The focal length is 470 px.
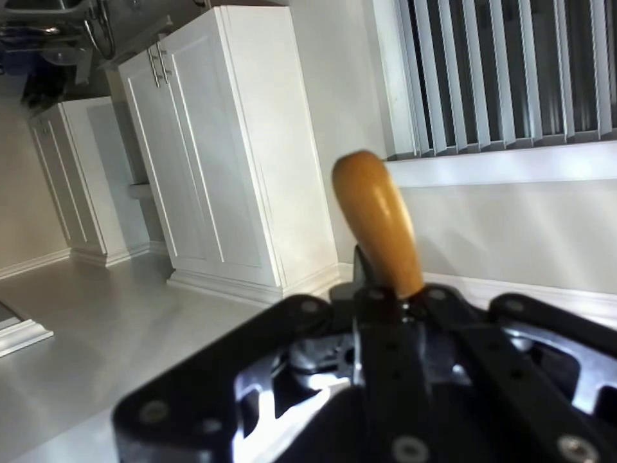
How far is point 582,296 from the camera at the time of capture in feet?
4.431

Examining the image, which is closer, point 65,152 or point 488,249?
point 488,249

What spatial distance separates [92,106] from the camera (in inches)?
126.06

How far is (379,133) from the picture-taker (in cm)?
171.3

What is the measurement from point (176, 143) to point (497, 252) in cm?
139.4

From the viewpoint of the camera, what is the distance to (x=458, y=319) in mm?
118

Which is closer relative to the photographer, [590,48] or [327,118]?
[590,48]

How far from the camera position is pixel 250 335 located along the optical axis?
0.108 m

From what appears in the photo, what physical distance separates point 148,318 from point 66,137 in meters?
1.756

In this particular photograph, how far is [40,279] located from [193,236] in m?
1.656

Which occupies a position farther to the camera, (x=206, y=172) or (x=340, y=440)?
(x=206, y=172)

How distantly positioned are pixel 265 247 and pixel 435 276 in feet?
2.107

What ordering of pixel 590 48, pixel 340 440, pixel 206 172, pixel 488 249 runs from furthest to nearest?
pixel 206 172, pixel 488 249, pixel 590 48, pixel 340 440

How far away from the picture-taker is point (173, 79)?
6.382 feet

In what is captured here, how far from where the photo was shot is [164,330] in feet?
6.109

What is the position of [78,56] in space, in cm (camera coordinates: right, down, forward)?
(-138.2, -104.6, 279.8)

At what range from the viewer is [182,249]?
2354 mm

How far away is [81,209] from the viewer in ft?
10.873

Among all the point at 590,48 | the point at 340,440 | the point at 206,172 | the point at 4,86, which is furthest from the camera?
the point at 4,86

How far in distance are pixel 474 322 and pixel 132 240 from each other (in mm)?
3491

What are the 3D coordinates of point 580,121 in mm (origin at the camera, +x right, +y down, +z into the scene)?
(709, -287, 1249)

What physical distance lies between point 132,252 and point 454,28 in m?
2.690

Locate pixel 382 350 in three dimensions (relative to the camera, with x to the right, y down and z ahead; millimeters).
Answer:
(15, 24, 97)
